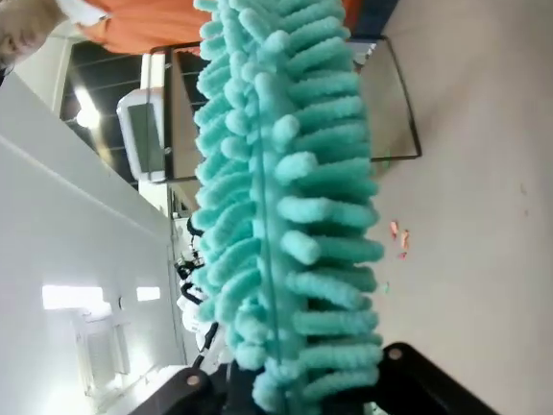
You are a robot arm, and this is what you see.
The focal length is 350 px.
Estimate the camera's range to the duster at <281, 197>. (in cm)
About 9.7 centimeters.
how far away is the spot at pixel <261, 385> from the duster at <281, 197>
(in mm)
About 52 millimeters.
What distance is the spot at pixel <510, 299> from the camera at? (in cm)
About 28.0 centimeters.
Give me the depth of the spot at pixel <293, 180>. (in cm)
About 9.6 centimeters.
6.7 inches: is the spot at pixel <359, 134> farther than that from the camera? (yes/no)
No.
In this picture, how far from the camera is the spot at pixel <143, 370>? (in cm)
About 357.9 centimeters.
